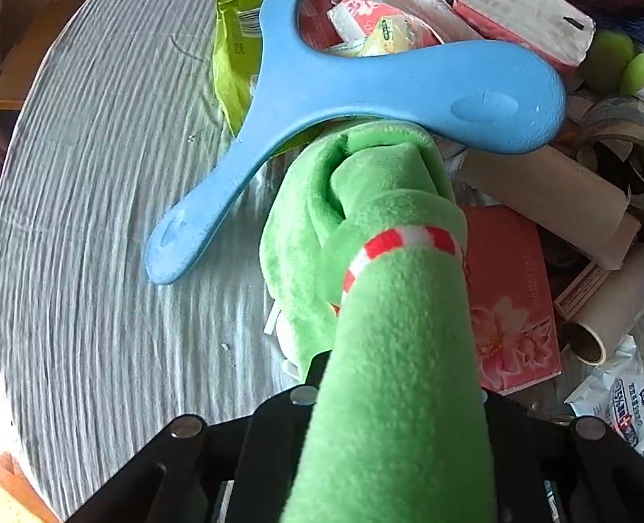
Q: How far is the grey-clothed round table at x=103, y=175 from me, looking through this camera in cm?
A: 26.3
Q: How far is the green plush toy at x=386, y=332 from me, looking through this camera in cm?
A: 8.0
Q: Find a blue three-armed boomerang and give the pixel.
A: x=386, y=87
